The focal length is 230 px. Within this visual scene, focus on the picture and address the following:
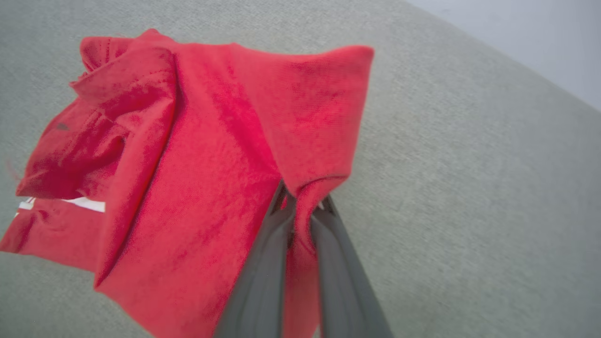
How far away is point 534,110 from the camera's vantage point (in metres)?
0.225

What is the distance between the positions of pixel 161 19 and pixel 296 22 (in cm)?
12.9

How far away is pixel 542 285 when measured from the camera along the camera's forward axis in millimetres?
164

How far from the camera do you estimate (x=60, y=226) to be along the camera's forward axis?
146 mm

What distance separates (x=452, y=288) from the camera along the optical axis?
15.8cm

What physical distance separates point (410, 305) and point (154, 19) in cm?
32.2

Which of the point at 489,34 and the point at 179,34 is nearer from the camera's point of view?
the point at 179,34

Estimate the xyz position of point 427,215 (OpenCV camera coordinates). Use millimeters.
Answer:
(98, 37, 172)

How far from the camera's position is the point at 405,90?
0.686 feet

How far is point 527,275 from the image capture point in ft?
0.543

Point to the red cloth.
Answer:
[211, 140]

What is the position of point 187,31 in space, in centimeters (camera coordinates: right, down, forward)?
(-10.4, -12.6, 21.0)

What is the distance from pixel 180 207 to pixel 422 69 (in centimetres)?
24.1

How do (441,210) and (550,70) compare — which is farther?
(550,70)

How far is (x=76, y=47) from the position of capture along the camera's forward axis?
19.7 cm

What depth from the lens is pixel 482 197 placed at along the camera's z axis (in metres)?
0.181

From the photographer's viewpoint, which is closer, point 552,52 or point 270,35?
point 270,35
